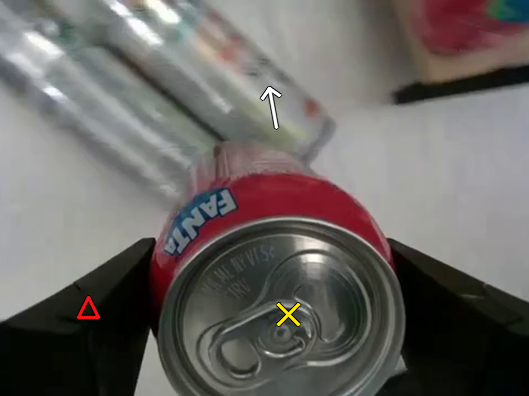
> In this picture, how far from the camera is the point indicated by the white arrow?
21 cm
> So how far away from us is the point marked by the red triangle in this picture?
6 cm
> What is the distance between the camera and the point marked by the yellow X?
7 cm
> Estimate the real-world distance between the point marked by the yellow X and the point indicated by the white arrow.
16 cm
